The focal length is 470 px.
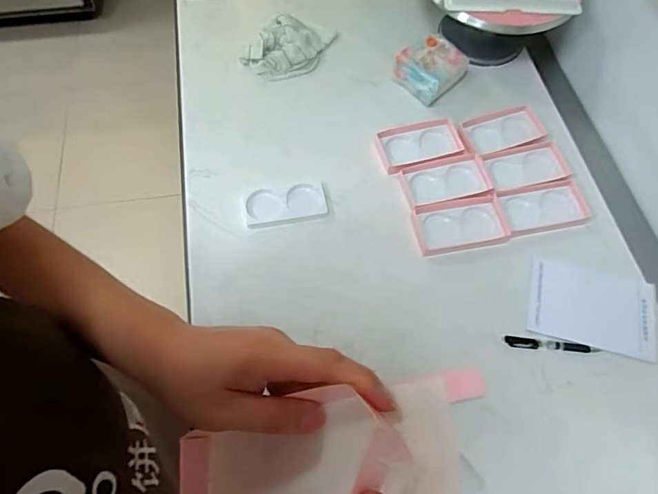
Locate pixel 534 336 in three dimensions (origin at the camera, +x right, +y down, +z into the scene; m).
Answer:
(0.309, 0.134, 0.707)

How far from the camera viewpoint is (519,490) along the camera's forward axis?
0.618 metres

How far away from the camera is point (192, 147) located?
33.01 inches

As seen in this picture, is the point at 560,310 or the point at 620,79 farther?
the point at 620,79

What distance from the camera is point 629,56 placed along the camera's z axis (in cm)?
83.4

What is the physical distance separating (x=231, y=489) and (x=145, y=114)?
2126 mm

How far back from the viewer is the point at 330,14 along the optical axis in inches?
39.69

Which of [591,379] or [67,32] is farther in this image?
[67,32]

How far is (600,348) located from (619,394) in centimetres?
6.8

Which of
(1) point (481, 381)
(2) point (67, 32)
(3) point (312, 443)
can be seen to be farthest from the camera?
(2) point (67, 32)

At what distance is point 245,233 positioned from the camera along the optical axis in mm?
775

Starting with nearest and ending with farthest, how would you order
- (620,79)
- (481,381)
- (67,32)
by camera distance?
(481,381)
(620,79)
(67,32)

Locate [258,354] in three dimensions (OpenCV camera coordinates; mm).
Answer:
(-44, 67, 294)

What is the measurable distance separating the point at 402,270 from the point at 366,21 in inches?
23.15

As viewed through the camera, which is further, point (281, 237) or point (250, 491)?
point (281, 237)

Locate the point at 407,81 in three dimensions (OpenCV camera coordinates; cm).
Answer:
(15.0, -31.6, 89.6)

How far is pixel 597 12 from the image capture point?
875 mm

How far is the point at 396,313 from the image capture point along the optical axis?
738 millimetres

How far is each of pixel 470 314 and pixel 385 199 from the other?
23.4cm

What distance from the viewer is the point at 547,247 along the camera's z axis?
772 millimetres

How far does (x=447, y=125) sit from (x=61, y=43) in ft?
6.734

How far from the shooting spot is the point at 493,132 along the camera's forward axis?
0.873 metres

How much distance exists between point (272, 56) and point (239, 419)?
0.802 m
